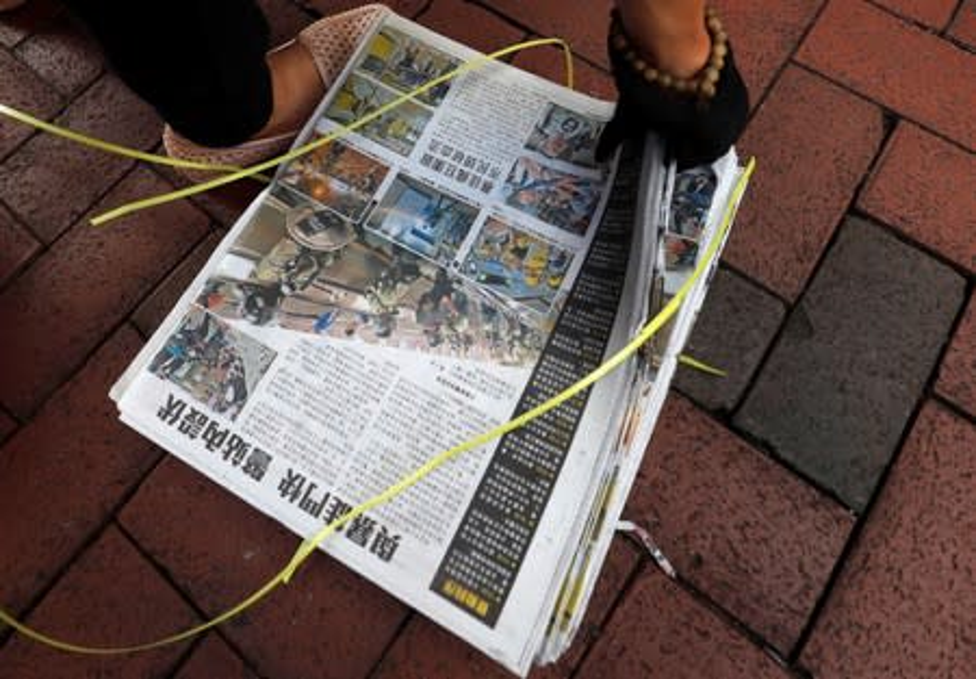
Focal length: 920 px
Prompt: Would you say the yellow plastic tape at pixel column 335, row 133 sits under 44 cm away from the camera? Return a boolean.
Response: False

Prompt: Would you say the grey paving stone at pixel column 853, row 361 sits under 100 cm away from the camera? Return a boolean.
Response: True

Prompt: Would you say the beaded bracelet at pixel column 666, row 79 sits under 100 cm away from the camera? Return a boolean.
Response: True

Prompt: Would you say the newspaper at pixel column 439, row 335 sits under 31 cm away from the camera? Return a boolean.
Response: False

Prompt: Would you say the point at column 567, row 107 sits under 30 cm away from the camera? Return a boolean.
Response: False

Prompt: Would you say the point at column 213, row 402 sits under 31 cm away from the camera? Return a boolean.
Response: False

